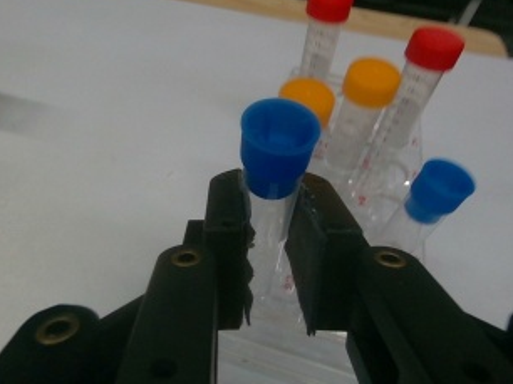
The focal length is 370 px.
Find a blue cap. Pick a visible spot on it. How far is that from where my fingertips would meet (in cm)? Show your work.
Where the fingertips would meet: pixel (259, 209), depth ≈ 11.2 cm
Blue cap: pixel (279, 123), depth ≈ 7.0 cm
Forward = object depth - fingertip depth = 7.0 - 11.2 = -4.2 cm
Right of the fingertips ≈ 0.0 cm
Down from the fingertips ≈ -2.0 cm
Distance = sqrt(forward^2 + right^2 + down^2) = sqrt((-4.2)^2 + 0.0^2 + (-2.0)^2) = 4.7 cm
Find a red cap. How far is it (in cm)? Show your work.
Pixel: (435, 47)
Edges: (411, 37), (456, 59)
Size in the image = sqrt((456 - 411)^2 + (59 - 37)^2) = 50 px
True size ≈ 2.0 cm
Depth = focal length * true size / size in the image = 370 * 2.0 / 50 = 14.8 cm
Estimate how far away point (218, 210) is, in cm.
8.1
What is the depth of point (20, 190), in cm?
25.0
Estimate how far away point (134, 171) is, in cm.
26.3
